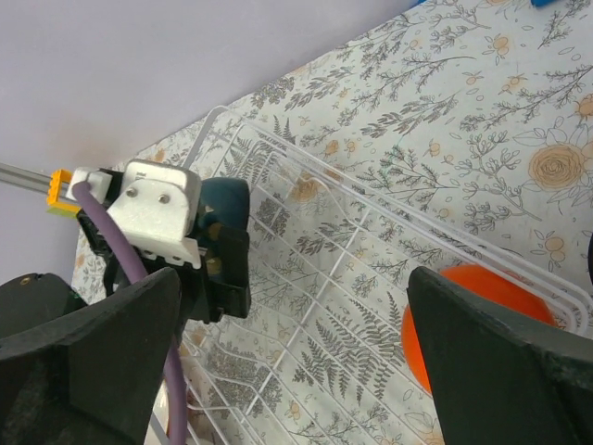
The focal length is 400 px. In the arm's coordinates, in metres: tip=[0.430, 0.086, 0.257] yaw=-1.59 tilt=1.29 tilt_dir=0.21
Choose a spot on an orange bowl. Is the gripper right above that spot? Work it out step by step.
Orange bowl: pixel (475, 278)
Going straight down, the gripper lands at: (479, 325)
Offset right in the picture ≈ 0.016 m
Offset up in the picture ≈ 0.028 m
Picture right, in the arm's axes = (cos(yaw), sin(yaw)) = (cos(-1.59), sin(-1.59)) = (-0.019, -1.000)
Picture up, in the arm's axes = (-sin(yaw), cos(yaw)) = (1.000, -0.019)
Move = offset right × picture right + offset up × picture up = 0.016 × (-0.019, -1.000) + 0.028 × (1.000, -0.019) = (0.028, -0.017) m
New position = tip + move = (0.430, 0.086) + (0.028, -0.017) = (0.458, 0.069) m
Length of the move = √(0.028² + (-0.017)²) = 0.033 m
Lined up (within 0.02 m)? 0.033 ≥ 0.02, so no
